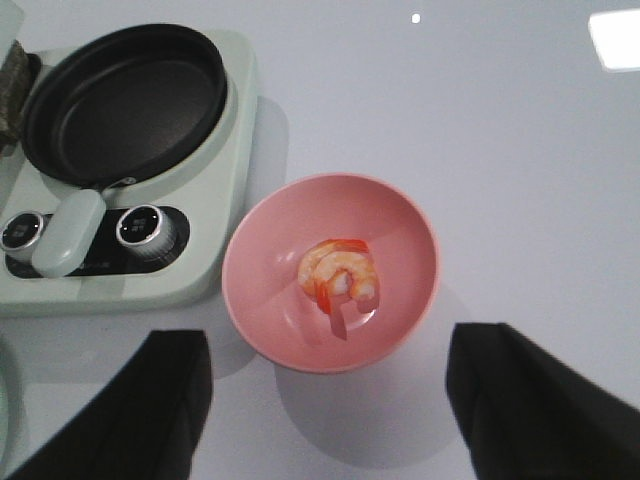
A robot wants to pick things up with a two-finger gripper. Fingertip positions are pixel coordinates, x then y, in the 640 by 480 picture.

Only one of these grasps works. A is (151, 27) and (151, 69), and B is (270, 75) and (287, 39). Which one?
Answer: A

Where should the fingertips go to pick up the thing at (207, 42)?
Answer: [[173, 68], [209, 34]]

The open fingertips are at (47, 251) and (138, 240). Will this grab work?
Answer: Yes

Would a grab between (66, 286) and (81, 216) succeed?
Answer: No

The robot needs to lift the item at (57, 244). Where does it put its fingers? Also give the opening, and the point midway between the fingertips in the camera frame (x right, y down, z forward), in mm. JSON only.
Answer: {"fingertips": [[43, 295], [121, 198]], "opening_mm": 78, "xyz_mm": [-154, 11, 327]}

